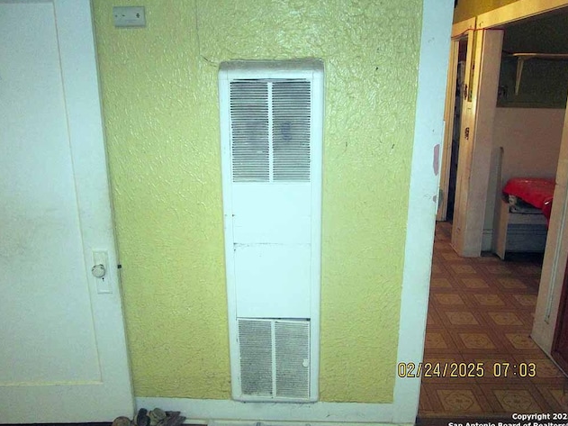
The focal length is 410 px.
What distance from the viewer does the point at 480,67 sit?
3.45 metres

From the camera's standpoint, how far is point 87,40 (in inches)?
59.2

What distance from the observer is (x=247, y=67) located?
4.87 ft

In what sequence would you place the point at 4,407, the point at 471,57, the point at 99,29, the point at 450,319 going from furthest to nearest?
the point at 471,57, the point at 450,319, the point at 4,407, the point at 99,29

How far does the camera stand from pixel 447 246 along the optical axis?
4.14 m

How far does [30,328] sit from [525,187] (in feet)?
12.1

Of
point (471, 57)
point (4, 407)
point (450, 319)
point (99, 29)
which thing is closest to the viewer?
point (99, 29)

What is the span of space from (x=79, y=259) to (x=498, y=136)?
145 inches

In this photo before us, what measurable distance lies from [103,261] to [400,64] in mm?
1394

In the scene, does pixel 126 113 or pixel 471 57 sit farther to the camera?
pixel 471 57

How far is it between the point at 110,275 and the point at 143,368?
1.59ft

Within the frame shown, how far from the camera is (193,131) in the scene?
1.60 m

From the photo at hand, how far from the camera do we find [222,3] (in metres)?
1.48

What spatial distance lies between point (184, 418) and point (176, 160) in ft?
3.96

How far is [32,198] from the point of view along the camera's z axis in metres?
1.67

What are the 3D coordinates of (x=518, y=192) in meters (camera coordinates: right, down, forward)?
(2.03, -0.18, 3.59)

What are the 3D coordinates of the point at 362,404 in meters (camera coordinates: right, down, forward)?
(0.36, 0.87, 1.88)

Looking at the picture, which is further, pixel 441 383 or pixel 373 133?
pixel 441 383

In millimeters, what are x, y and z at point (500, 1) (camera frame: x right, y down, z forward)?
(1641, -1600, 3133)

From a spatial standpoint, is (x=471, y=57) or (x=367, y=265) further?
(x=471, y=57)

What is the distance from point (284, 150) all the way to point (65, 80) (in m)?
0.85

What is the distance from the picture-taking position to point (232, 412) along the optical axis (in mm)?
1927

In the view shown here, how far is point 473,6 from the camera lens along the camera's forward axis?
12.1ft
